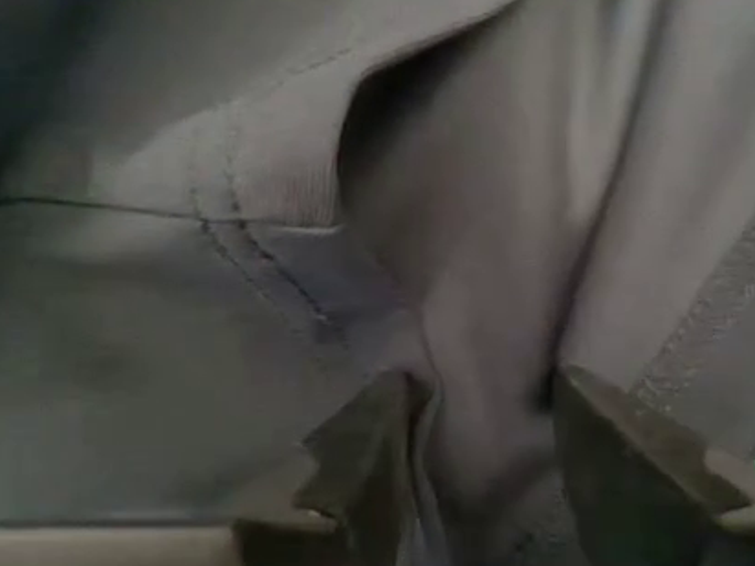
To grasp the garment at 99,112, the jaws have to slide left.
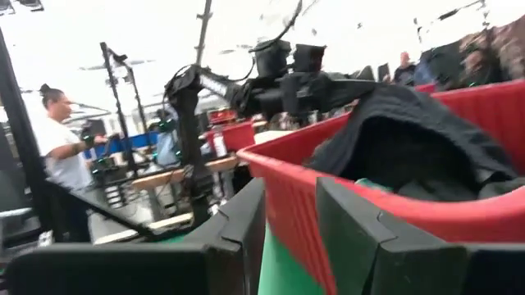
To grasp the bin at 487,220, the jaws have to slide right.
